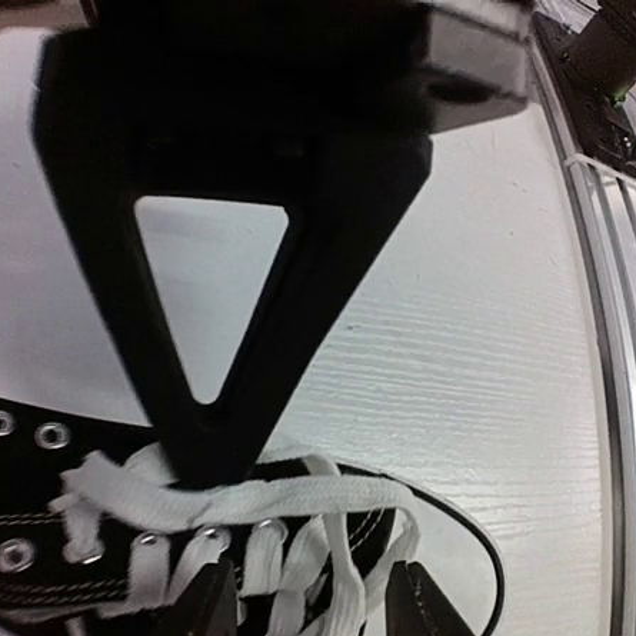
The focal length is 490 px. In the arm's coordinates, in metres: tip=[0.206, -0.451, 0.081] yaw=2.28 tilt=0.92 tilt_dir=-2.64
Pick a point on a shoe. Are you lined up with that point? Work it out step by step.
Shoe: at (55, 522)
Going straight down, the gripper lands at: (292, 575)
Gap right in the picture ≈ -0.062 m
Gap up in the picture ≈ 0.009 m
Picture right, in the arm's axes = (cos(yaw), sin(yaw)) = (cos(2.28), sin(2.28)) = (-0.651, 0.759)
Picture up, in the arm's axes = (-sin(yaw), cos(yaw)) = (-0.759, -0.651)
Move = gap right × picture right + gap up × picture up = -0.062 × (-0.651, 0.759) + 0.009 × (-0.759, -0.651) = (0.034, -0.053) m
New position = tip + move = (0.206, -0.451) + (0.034, -0.053) = (0.240, -0.504) m
Distance to move = √(0.034² + (-0.053)²) = 0.063 m
Lined up (within 0.02 m)? 0.063 ≥ 0.02, so no
